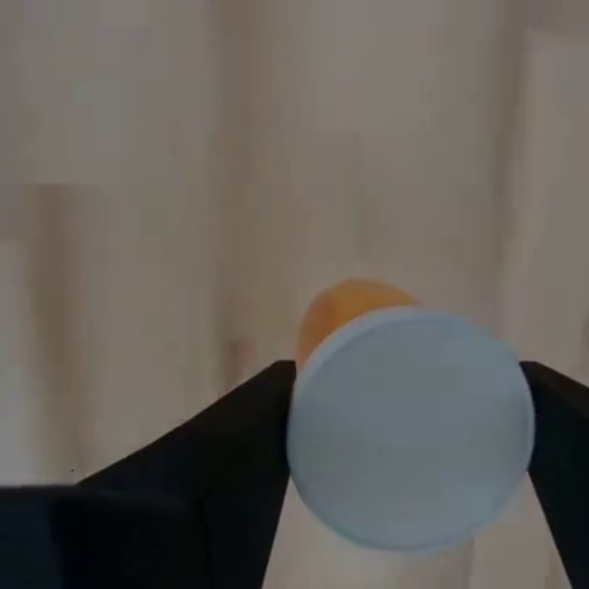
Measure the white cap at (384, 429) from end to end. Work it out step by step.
Real size ≈ 4.3 cm
Edge pixels: (288, 429), (534, 429)
Apparent size = 534 − 288 = 246 px
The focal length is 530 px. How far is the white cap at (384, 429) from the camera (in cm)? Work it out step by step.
Distance = focal length × real size ÷ apparent size = 530 × 4.3 ÷ 246 = 9.3 cm
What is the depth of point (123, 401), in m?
0.26
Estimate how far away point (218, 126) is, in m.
0.24
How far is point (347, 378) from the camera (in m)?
0.09
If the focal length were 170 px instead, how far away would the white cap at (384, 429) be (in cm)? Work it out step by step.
Distance = focal length × real size ÷ apparent size = 170 × 4.3 ÷ 246 = 3.0 cm
